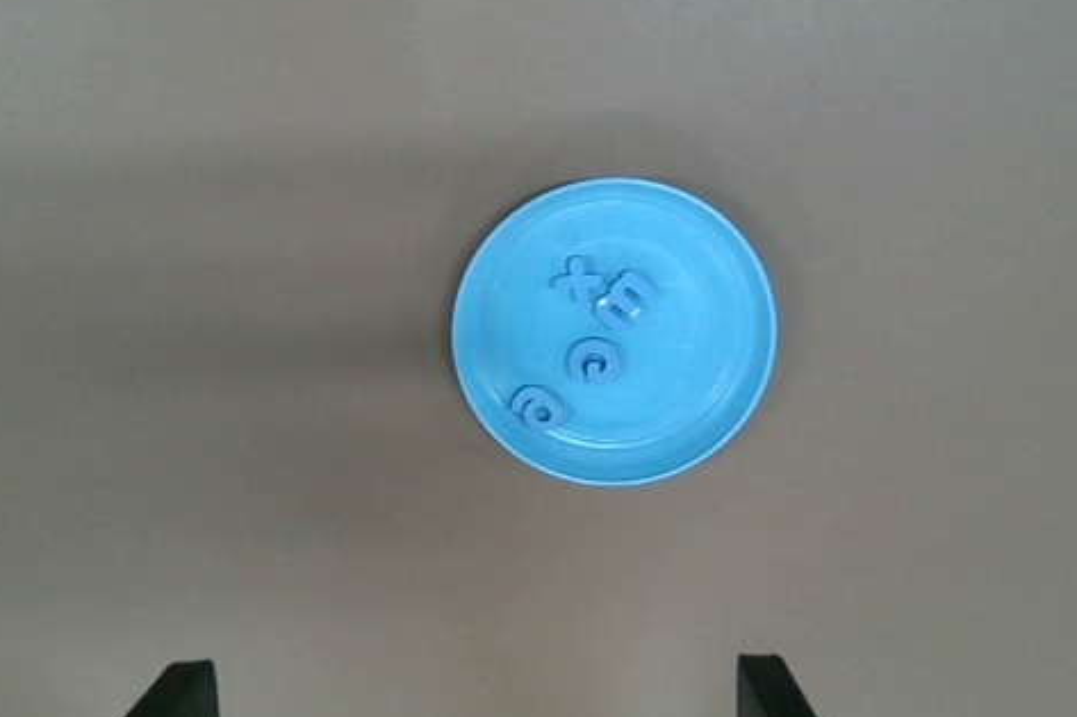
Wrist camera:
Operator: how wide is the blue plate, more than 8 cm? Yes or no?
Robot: yes
